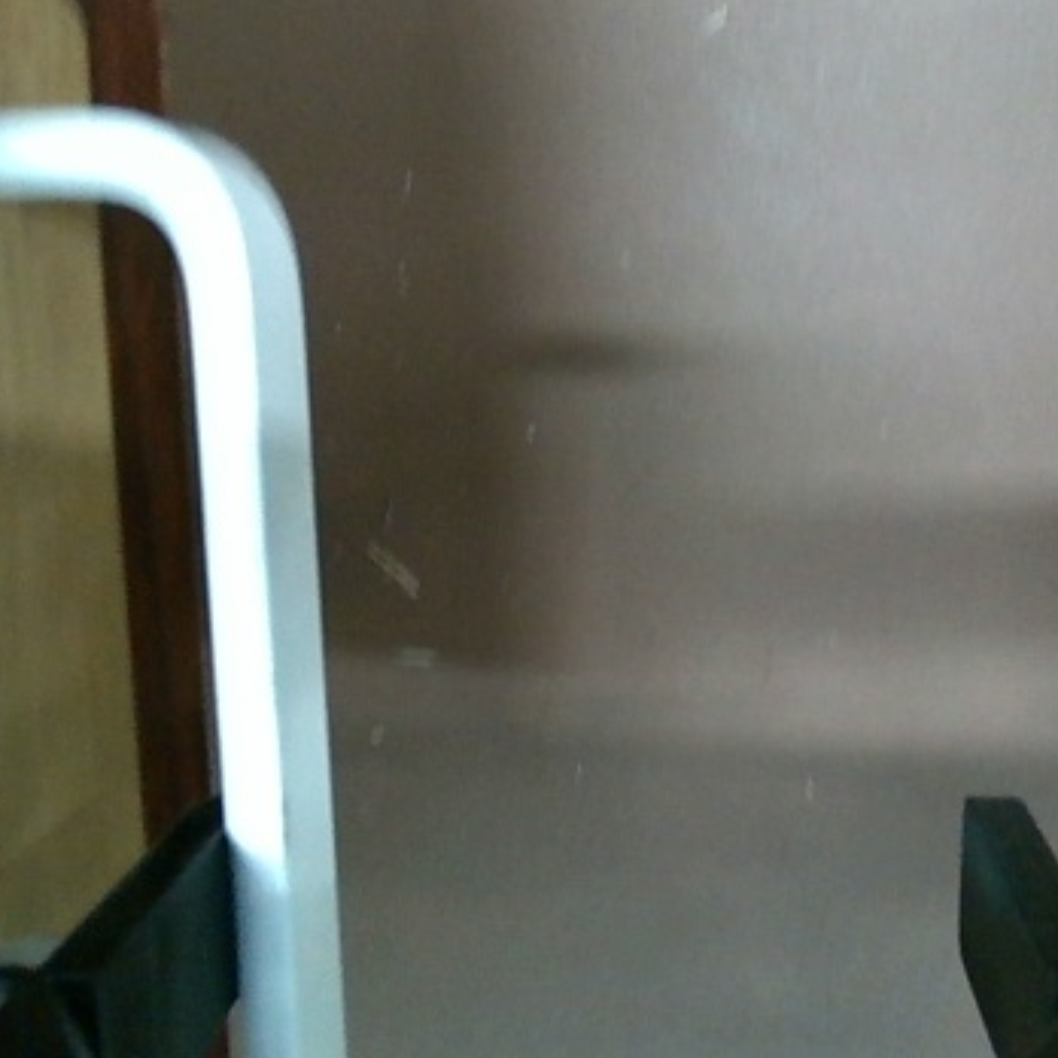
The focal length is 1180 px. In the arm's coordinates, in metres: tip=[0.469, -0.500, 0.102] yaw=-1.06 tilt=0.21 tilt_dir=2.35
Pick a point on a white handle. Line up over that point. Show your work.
White handle: at (262, 621)
Where the gripper would land: (749, 588)
Gap right in the picture ≈ -0.029 m
Gap up in the picture ≈ 0.042 m (measured parallel to the ground, though from here the point appears below the landing spot)
Picture right, in the arm's axes = (cos(yaw), sin(yaw)) = (cos(-1.06), sin(-1.06)) = (0.489, -0.872)
Picture up, in the arm's axes = (-sin(yaw), cos(yaw)) = (0.872, 0.489)
Move = gap right × picture right + gap up × picture up = -0.029 × (0.489, -0.872) + 0.042 × (0.872, 0.489) = (0.022, 0.046) m
Target = tip + move = (0.469, -0.500) + (0.022, 0.046) = (0.491, -0.454) m
Distance to move = √(0.022² + 0.046²) = 0.051 m
Lined up to begin with (within 0.02 m)? 0.051 ≥ 0.02, so no
